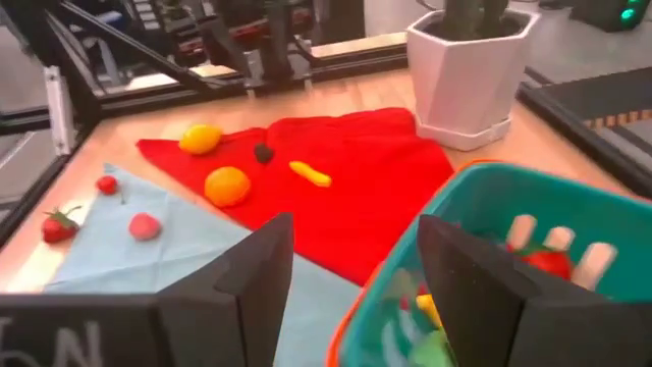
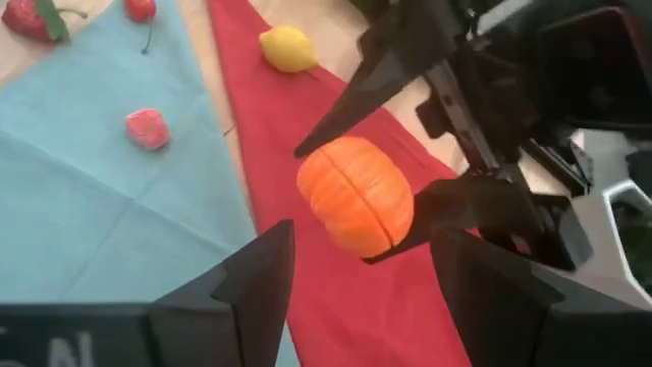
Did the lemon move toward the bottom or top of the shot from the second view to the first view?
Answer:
bottom
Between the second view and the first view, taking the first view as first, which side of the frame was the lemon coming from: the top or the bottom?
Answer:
the bottom
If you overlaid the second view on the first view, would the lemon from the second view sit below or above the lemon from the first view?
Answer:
above
